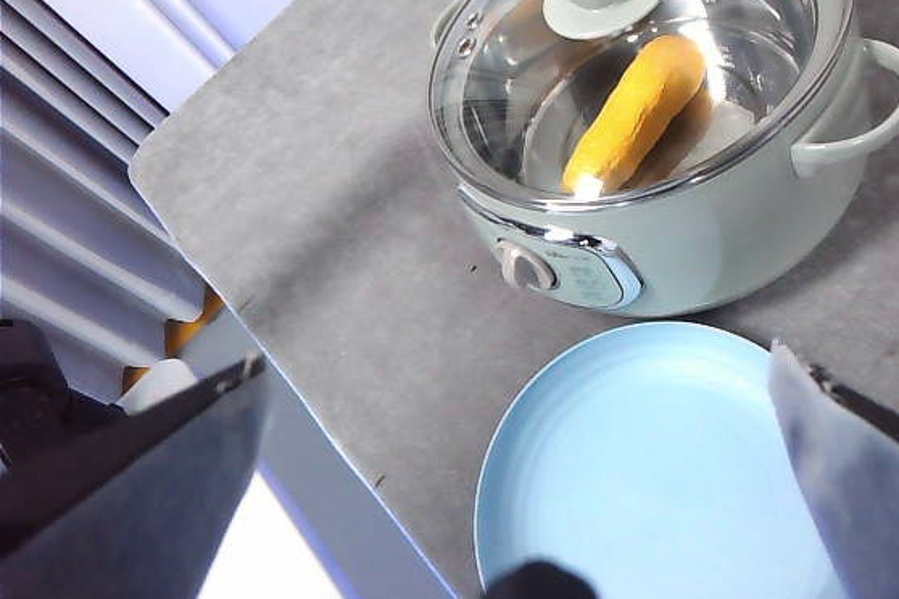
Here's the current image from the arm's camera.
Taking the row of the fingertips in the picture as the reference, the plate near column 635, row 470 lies below it.
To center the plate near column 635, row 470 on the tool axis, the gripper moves 6.0 cm right and 19.6 cm down.
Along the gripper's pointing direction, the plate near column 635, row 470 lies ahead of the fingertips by 21.4 cm.
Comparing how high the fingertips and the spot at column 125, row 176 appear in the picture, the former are lower.
